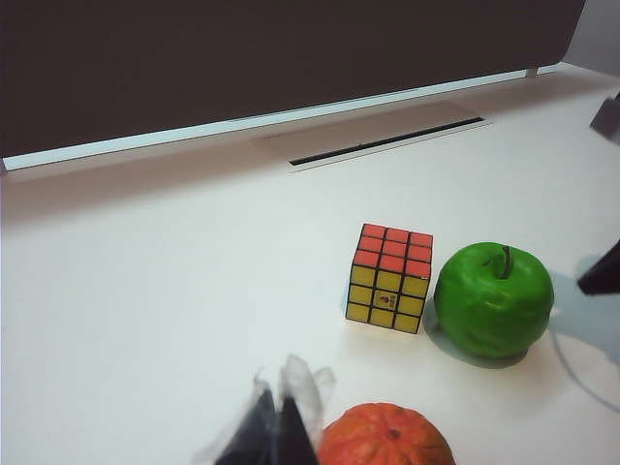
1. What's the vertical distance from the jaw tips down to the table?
About 17.1 cm
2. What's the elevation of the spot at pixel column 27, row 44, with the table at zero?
About 13.9 cm
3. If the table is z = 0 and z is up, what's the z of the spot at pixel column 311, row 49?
About 10.4 cm
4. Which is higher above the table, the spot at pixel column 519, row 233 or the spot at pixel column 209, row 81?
The spot at pixel column 209, row 81
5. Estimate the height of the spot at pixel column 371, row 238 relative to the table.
About 5.7 cm
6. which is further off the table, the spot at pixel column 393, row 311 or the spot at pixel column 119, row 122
The spot at pixel column 119, row 122
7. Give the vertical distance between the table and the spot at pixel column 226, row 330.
About 0.0 cm
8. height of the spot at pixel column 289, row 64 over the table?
About 8.8 cm
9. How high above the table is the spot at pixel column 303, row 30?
About 13.1 cm
